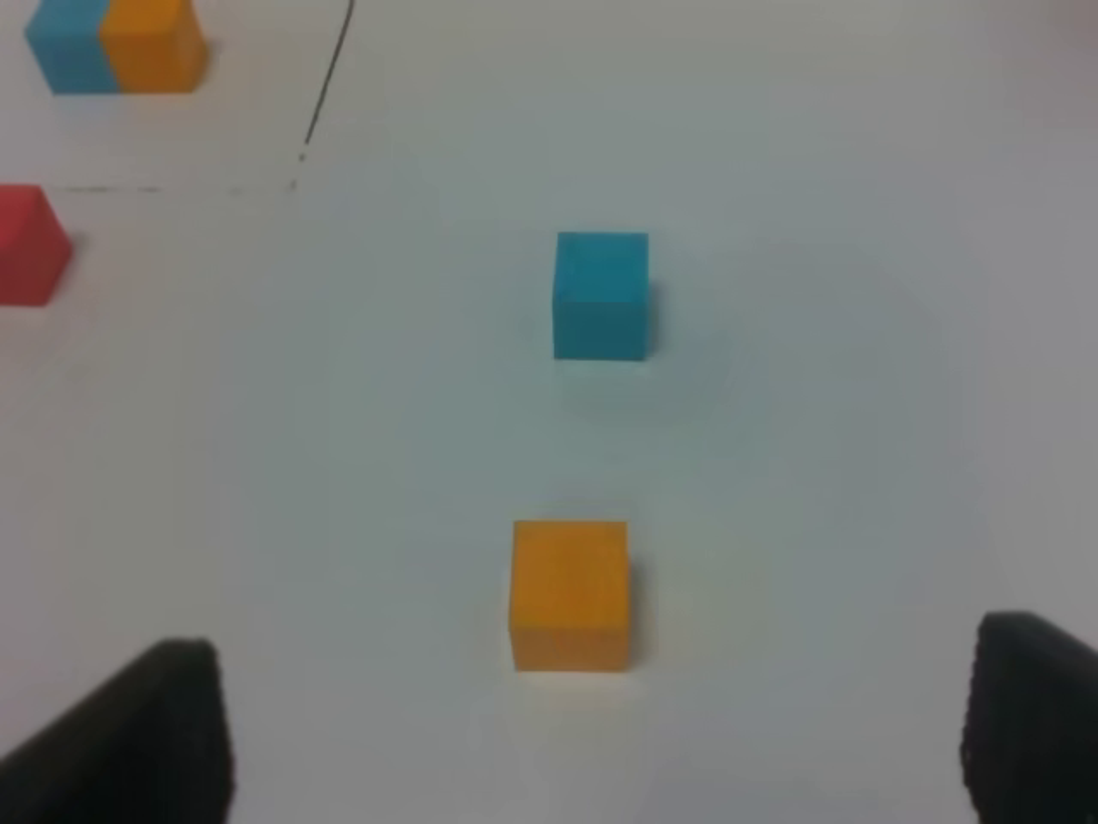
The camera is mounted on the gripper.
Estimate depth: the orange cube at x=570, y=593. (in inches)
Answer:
12.6 inches from the camera.
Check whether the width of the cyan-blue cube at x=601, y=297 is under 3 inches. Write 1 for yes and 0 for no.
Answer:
1
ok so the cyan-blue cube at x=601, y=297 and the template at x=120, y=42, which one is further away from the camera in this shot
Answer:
The template lies farther out.
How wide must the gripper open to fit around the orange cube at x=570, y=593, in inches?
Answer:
My estimate is 1.4 inches.
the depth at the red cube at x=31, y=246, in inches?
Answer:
Close to 16.4 inches.
